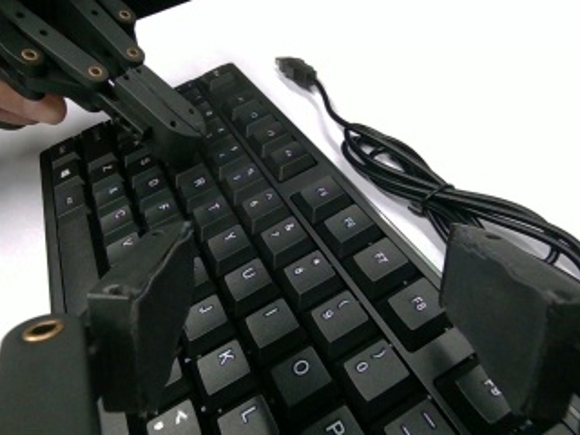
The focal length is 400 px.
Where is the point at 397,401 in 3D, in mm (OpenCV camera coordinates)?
(29, 49, 106)

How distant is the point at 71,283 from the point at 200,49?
0.22 metres

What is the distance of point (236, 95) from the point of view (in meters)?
0.21

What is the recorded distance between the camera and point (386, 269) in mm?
128

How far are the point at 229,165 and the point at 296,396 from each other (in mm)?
105

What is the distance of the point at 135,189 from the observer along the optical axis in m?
0.18

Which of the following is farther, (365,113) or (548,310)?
(365,113)

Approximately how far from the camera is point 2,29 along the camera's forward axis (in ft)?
0.47

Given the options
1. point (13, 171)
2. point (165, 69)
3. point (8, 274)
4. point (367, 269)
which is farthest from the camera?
point (165, 69)

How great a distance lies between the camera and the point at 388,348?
112mm

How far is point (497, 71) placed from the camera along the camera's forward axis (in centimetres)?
22.3

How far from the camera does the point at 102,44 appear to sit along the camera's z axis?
0.17m

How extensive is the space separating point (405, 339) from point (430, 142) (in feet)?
0.37

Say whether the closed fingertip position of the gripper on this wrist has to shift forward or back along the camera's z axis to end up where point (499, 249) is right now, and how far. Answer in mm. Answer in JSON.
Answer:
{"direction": "back", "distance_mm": 31}

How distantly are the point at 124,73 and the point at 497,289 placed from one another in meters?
0.17

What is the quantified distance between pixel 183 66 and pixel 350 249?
0.22m

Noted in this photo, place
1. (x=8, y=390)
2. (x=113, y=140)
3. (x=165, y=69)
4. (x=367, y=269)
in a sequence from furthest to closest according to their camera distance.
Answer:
(x=165, y=69) > (x=113, y=140) > (x=367, y=269) > (x=8, y=390)

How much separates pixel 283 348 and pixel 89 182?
14.0 centimetres

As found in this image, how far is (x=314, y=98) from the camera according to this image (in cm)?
23.9

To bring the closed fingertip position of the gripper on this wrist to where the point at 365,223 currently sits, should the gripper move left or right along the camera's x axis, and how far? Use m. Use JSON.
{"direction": "right", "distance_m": 0.021}

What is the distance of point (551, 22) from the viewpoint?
9.61 inches

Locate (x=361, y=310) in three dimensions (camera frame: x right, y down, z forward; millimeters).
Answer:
(22, 28, 121)

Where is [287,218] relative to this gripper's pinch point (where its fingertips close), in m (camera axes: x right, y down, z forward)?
(-0.007, -0.006, 0.043)

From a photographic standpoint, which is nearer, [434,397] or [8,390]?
[8,390]

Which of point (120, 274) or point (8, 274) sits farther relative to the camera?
point (8, 274)

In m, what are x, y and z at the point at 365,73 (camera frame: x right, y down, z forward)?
(0.046, -0.089, 0.245)

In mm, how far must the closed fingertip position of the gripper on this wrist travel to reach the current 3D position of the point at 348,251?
30
